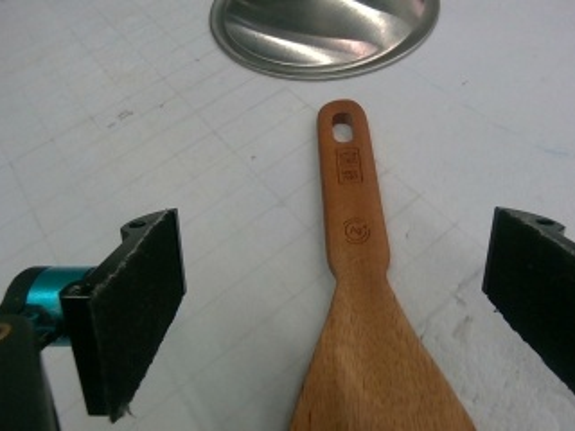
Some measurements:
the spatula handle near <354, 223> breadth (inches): 0.9
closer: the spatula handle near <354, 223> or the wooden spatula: wooden spatula
